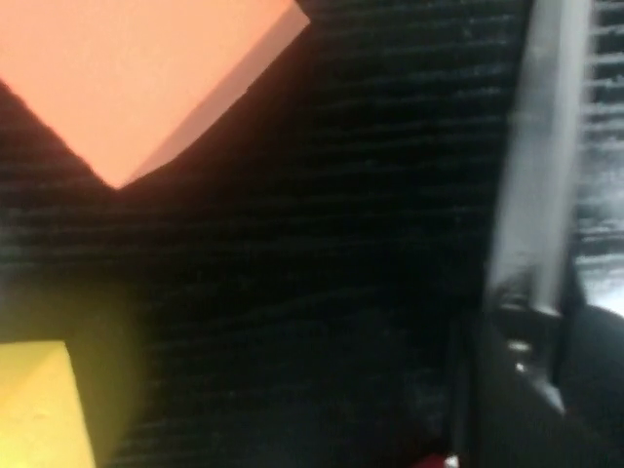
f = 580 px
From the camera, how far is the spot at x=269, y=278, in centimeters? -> About 12.9 cm
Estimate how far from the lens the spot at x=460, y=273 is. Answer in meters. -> About 0.128 m
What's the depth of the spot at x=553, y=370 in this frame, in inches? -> About 3.5 in
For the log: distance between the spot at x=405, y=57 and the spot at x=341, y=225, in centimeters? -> About 3.6 cm
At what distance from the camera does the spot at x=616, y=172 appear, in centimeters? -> About 12.2 cm
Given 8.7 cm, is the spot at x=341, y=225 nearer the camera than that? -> Nope
